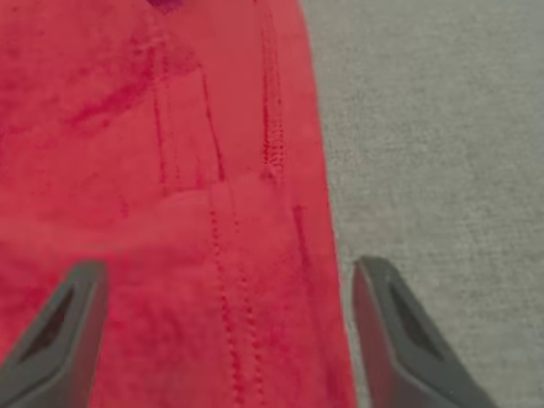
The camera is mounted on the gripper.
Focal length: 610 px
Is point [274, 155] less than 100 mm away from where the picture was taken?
No.
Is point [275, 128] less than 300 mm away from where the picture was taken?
Yes.
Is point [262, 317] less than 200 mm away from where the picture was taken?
Yes.
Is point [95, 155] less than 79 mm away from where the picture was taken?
No.
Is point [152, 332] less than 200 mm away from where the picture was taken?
Yes.
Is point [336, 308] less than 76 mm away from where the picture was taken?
No.
